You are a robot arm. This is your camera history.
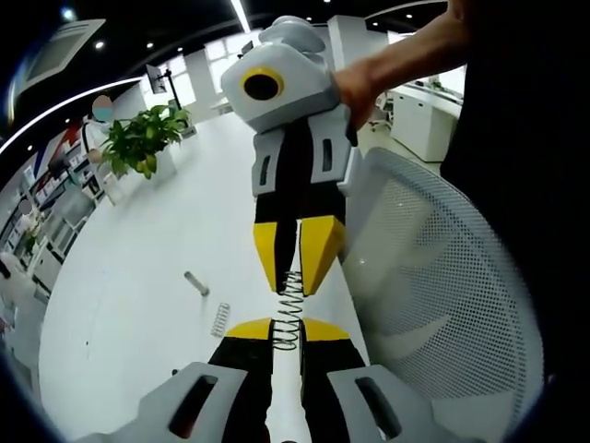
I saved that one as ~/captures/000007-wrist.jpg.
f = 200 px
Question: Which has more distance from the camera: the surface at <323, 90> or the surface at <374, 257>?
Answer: The surface at <374, 257>.

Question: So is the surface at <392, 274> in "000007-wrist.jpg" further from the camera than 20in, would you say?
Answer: Nope.

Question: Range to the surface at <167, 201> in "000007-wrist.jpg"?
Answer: 20.8in.

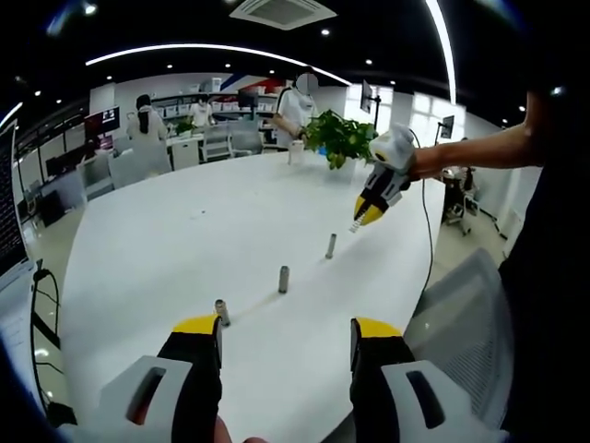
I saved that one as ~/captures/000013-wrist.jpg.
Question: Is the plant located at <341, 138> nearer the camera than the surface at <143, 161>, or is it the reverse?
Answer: The plant located at <341, 138>.

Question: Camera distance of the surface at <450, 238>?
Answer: 81.9in.

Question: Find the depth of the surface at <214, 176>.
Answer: 33.5in.

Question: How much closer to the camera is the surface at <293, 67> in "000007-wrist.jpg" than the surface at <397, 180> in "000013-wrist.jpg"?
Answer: 8.7in.

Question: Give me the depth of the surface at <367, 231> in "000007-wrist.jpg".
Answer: 11.1in.

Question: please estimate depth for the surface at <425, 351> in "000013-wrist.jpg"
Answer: 8.9in.

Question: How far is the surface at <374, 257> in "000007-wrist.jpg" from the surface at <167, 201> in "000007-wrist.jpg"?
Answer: 23.3in.

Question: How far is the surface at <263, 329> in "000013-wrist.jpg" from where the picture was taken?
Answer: 10.5in.

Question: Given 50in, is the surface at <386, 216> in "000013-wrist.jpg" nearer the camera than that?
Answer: Yep.

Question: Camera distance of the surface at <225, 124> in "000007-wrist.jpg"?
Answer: 44.8in.

